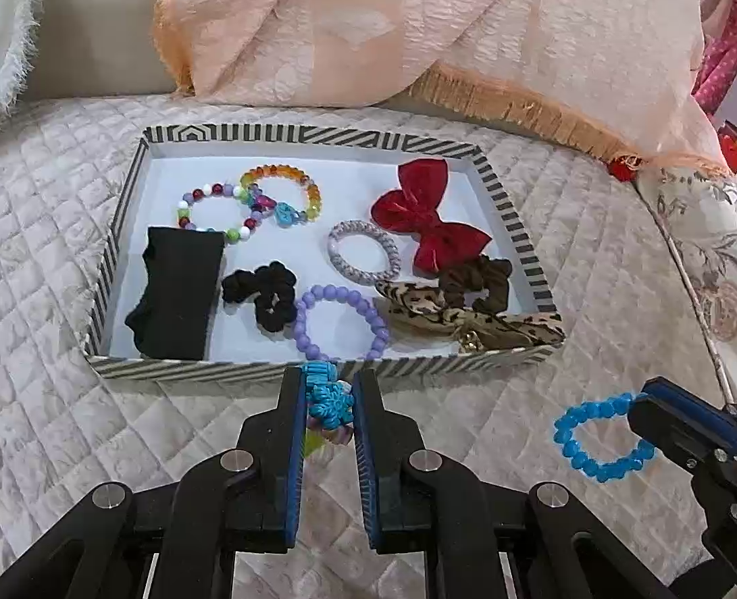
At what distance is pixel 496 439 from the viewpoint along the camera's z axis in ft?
0.884

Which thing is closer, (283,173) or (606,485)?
(606,485)

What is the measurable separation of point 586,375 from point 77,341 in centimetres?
39.6

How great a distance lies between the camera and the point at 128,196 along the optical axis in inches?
10.92

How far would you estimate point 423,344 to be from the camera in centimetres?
29.6

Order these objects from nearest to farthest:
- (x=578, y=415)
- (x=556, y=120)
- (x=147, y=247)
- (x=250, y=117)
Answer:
(x=578, y=415)
(x=147, y=247)
(x=250, y=117)
(x=556, y=120)

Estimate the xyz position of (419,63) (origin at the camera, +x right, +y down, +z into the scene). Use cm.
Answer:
(6.0, -25.1, 39.5)

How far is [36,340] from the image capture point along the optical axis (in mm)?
226

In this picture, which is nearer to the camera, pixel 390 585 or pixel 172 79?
pixel 390 585

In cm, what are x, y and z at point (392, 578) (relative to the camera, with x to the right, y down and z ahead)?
(1.8, 16.2, 20.3)

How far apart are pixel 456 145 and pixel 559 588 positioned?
400 mm

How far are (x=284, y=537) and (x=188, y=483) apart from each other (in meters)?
0.021

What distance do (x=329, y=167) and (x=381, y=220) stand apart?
3.12 inches

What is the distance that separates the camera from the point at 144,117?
0.377 meters

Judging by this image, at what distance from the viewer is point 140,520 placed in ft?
0.205

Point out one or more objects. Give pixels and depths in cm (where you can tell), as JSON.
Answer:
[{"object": "red bow", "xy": [427, 221], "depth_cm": 33.8}, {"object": "black band", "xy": [180, 292]}, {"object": "multicoloured bead bracelet", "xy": [329, 406]}, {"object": "purple bracelet", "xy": [342, 322]}, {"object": "striped tray", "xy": [242, 370], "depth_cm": 23.0}]

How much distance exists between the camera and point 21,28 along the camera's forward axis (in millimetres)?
240

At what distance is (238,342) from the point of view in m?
0.265
